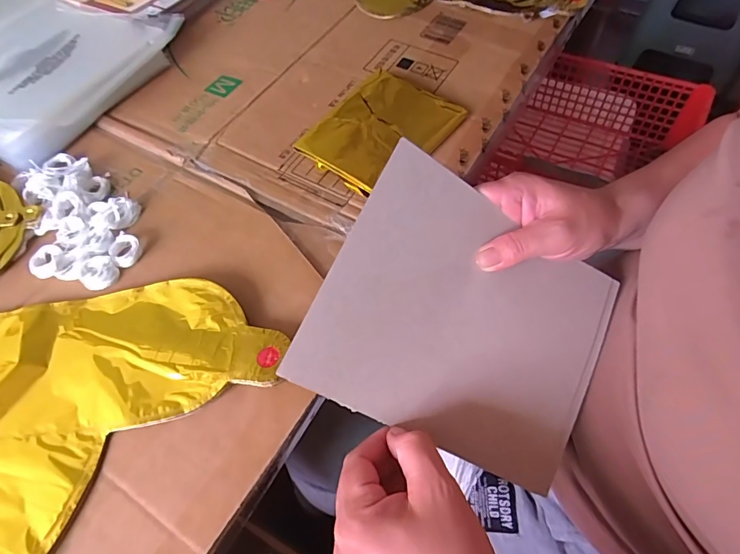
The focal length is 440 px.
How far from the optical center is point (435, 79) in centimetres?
50.1

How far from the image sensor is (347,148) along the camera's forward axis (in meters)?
0.422

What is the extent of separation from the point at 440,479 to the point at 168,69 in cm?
54.0

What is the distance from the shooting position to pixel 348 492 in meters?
0.233

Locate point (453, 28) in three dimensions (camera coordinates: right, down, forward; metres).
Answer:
(0.106, -0.314, 0.555)

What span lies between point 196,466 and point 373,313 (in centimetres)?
15.7

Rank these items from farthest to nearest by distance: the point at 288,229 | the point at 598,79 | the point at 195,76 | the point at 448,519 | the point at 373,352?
the point at 598,79 > the point at 195,76 > the point at 288,229 > the point at 373,352 > the point at 448,519

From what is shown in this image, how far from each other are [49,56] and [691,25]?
2.122 m

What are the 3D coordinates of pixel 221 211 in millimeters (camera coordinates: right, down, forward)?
(-136, -60, 403)

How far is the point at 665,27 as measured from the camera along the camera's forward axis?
1.736 metres

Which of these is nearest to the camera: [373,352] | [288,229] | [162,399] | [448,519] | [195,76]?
[448,519]

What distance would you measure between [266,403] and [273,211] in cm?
17.9

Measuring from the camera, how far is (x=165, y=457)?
0.974ft

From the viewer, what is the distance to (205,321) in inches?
13.15

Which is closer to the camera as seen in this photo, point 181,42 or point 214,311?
point 214,311

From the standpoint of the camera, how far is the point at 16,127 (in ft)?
1.420

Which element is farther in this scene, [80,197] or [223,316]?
[80,197]

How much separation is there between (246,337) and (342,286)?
99mm

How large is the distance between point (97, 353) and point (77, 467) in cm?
8.0

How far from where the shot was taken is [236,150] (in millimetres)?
447

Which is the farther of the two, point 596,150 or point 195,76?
point 596,150

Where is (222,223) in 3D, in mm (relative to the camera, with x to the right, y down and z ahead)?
(-133, -48, 397)

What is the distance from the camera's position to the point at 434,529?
21.4cm
